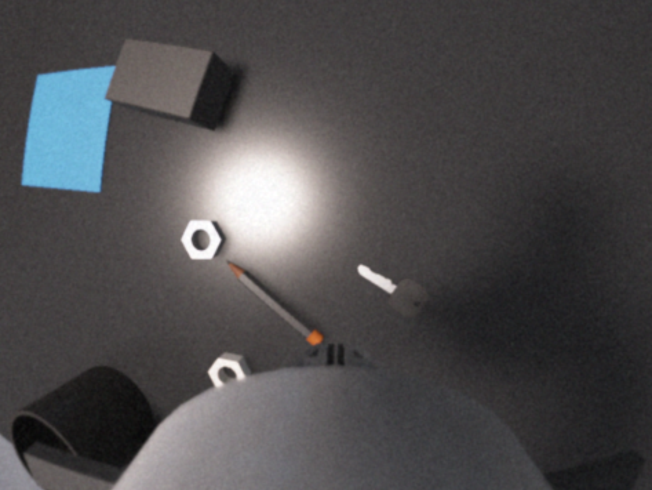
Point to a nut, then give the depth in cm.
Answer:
(195,243), 26.9 cm

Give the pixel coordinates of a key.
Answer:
(400, 293)

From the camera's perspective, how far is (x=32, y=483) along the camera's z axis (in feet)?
4.13

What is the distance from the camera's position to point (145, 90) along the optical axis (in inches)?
8.80

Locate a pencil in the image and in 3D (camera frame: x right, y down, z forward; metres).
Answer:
(276,304), at (-0.034, 0.041, 0.265)

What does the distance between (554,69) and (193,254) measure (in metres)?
0.30

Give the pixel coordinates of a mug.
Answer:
[87,421]

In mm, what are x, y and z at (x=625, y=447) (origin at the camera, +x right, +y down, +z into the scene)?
(285, 201, 258)

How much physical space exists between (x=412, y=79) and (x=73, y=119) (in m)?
0.28

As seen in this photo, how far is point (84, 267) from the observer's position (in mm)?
290

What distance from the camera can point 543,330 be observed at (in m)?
0.26

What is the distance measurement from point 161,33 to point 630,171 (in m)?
0.40

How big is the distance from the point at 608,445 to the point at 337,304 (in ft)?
0.96

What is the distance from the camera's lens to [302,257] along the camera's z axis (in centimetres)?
26.9

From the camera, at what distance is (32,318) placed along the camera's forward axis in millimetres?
304

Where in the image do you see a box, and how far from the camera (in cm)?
(171, 82), 22.1 cm

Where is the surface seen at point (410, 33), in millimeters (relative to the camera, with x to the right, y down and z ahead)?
(60, -152, 245)

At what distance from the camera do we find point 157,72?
22.2 cm

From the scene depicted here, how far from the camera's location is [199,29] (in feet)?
0.85

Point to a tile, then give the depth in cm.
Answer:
(69, 130), 27.7 cm
